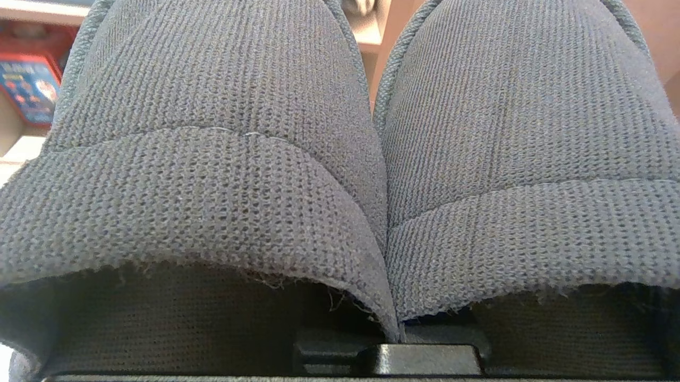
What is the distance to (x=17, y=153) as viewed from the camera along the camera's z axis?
77.0 cm

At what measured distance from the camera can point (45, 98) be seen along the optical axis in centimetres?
77.7
